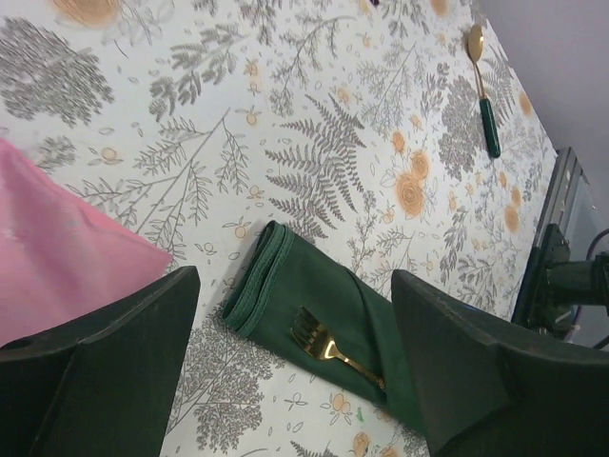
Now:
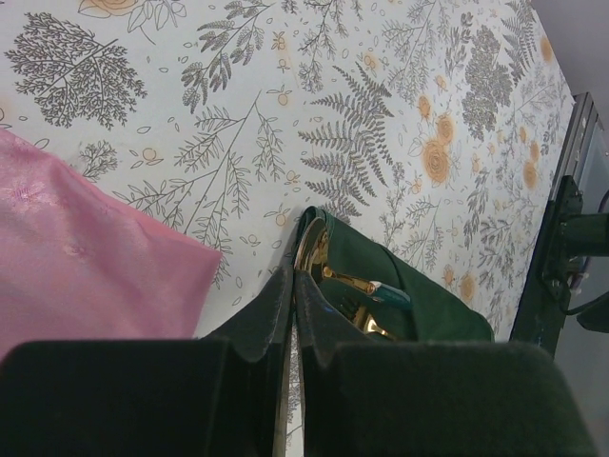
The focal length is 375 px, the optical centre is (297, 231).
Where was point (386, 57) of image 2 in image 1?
[360, 93]
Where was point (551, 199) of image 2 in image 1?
[536, 246]
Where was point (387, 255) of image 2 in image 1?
[352, 279]
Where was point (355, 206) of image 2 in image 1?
[321, 227]
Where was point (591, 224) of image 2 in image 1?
[579, 271]
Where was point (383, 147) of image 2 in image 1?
[354, 174]
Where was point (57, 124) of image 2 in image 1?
[19, 116]
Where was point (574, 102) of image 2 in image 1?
[556, 155]
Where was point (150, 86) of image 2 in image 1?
[118, 92]
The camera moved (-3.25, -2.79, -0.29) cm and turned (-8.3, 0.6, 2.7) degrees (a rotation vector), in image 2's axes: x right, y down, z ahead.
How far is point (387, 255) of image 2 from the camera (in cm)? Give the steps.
In image 1: (352, 279)
Lens distortion: small
With the camera's turn undone = (352, 279) rotated by (8.3, -0.6, -2.7) degrees = (348, 222)
Disparity in x = 348 - 387 = -39 px
Pixels from centre = 348 - 297 = 51 px
Depth = (focal length * move right - pixels from centre * move ahead) / disparity = (375 * (-3.25) - 51 * (-0.29)) / (-39) = (-1218.75 - (-14.79)) / (-39) = -1203.96 / (-39) = 30.9 cm
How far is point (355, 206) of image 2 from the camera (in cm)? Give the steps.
In image 1: (321, 227)
Lens distortion: small
With the camera's turn undone = (321, 227) rotated by (8.3, -0.6, -2.7) degrees = (316, 171)
Disparity in x = 316 - 355 = -39 px
Pixels from centre = 316 - 297 = 19 px
Depth = (focal length * move right - pixels from centre * move ahead) / disparity = (375 * (-3.25) - 19 * (-0.29)) / (-39) = (-1218.75 - (-5.51)) / (-39) = -1213.24 / (-39) = 31.1 cm
